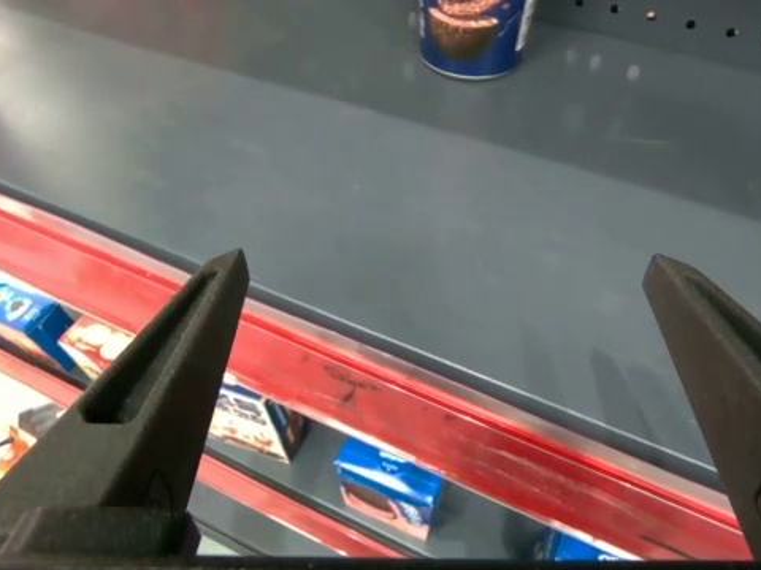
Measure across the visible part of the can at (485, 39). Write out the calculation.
Physical size ≈ 6.1 cm
Edge pixels: (420, 39), (525, 39)
Size in the image = 525 - 420 = 105 px
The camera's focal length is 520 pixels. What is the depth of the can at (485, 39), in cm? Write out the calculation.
Depth = focal length · physical size / size in the image = 520 · 6.1 / 105 = 30.2 cm
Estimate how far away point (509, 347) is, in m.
0.203
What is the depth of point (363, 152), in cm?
26.8
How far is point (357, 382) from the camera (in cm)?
20.5
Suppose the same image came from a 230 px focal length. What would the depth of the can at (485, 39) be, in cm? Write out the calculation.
Depth = focal length · physical size / size in the image = 230 · 6.1 / 105 = 13.4 cm
